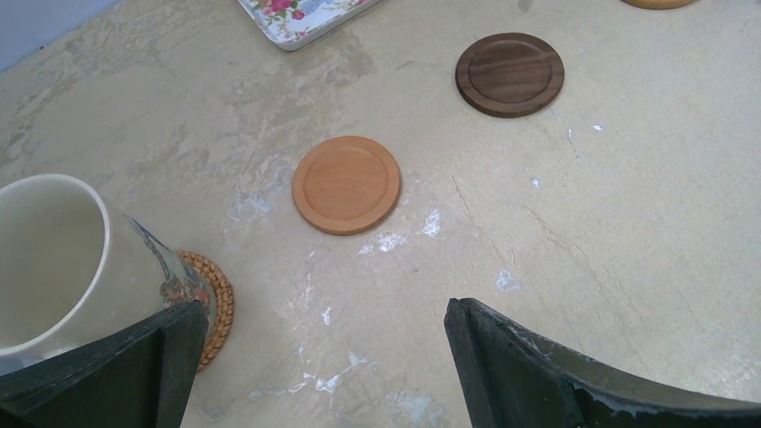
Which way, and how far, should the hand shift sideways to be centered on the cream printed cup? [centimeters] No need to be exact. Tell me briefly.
Just about 17 centimeters to the left.
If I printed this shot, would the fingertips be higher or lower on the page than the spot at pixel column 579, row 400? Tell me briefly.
In the shot, the fingertips appear higher than the spot at pixel column 579, row 400.
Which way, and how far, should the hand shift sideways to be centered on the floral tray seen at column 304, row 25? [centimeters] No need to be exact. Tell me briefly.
Just about 4 centimeters to the left.
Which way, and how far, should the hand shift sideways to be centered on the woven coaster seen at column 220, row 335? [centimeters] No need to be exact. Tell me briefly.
Just about 9 centimeters to the left.
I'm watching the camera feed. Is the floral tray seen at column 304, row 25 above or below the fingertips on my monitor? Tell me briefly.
In the picture, the floral tray seen at column 304, row 25 is above the fingertips.
